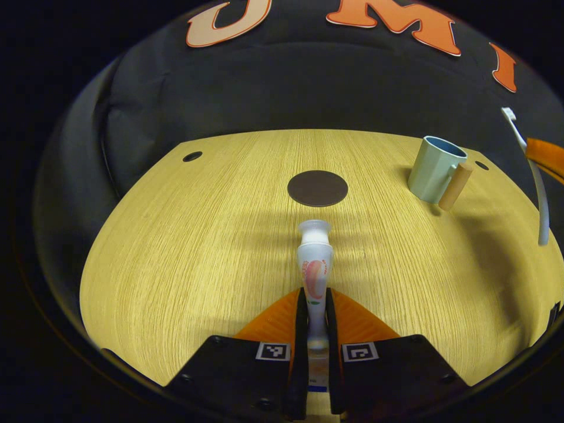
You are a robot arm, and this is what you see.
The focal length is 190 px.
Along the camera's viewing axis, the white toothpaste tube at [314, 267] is 0.112 m out.
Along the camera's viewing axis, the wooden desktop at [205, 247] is 0.247 m out.
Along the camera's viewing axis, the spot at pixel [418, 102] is 0.349 m out.
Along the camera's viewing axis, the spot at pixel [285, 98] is 0.430 m out.
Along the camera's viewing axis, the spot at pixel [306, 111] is 0.458 m out.
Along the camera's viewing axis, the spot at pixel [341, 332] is 0.072 m out.
